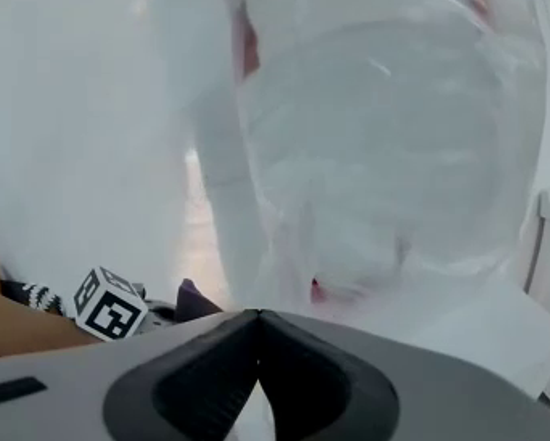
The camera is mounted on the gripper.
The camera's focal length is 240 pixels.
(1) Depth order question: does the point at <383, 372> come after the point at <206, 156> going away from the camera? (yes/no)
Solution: No
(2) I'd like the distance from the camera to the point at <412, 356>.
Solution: 0.071m
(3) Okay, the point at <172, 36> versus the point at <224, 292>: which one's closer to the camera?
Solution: The point at <172, 36>
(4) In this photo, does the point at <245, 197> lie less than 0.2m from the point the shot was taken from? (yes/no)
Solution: No
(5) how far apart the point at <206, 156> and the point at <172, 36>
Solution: 0.312m
